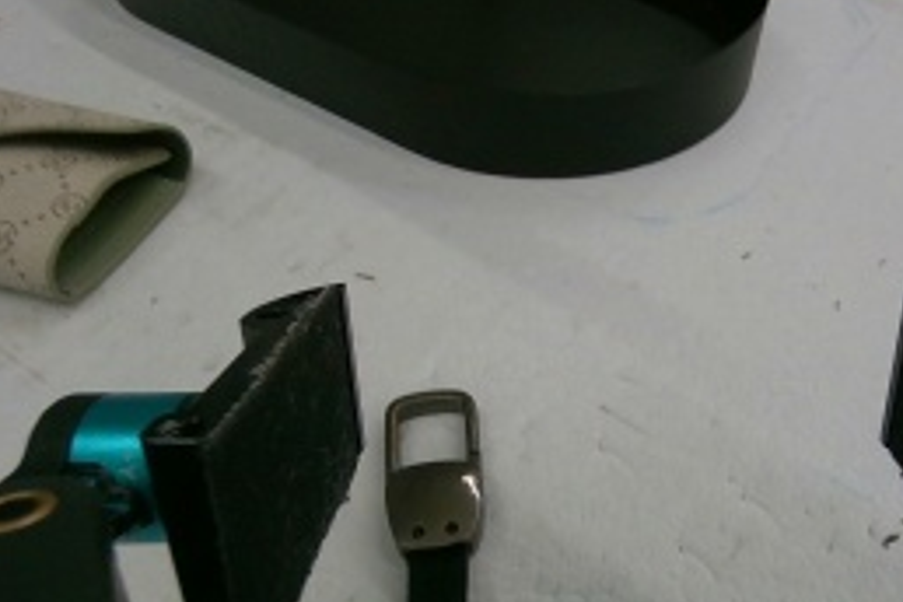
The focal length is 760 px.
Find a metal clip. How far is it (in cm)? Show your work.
Pixel: (435, 509)
Opposite edges: (386, 470), (481, 470)
Apparent span = 481 - 386 = 95 px
True span ≈ 2.0 cm
Depth = focal length * true span / apparent span = 760 * 2.0 / 95 = 16.0 cm
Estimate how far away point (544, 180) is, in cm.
23.7
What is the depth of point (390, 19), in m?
0.299
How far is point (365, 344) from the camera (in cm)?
19.2
